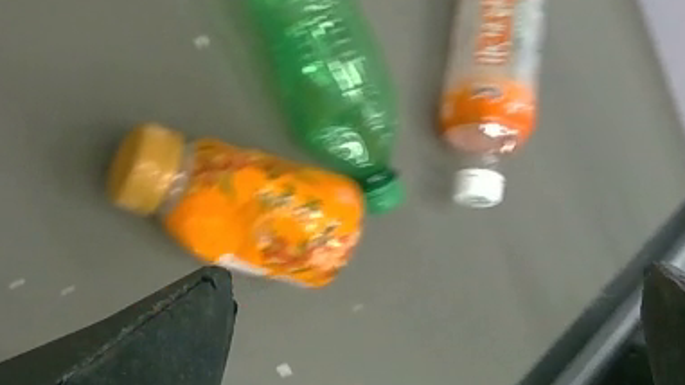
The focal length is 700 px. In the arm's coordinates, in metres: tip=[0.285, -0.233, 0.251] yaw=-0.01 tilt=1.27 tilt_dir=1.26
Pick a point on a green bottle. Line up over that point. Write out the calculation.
Green bottle: at (322, 54)
Where the gripper would land: (86, 337)
Error right in the picture ~ 0.087 m
Error up in the picture ~ 0.153 m
Picture right, in the arm's axes = (cos(yaw), sin(yaw)) = (cos(-0.01), sin(-0.01)) = (1.000, -0.010)
Picture up, in the arm's axes = (-sin(yaw), cos(yaw)) = (0.010, 1.000)
Move = error right * picture right + error up * picture up = 0.087 * (1.000, -0.010) + 0.153 * (0.010, 1.000) = (0.089, 0.152) m
Goal = tip + move = (0.285, -0.233) + (0.089, 0.152) = (0.374, -0.081) m
Distance to move = sqrt(0.089**2 + 0.152**2) = 0.176 m
Already lined up (within 0.02 m)? 0.176 >= 0.02, so no
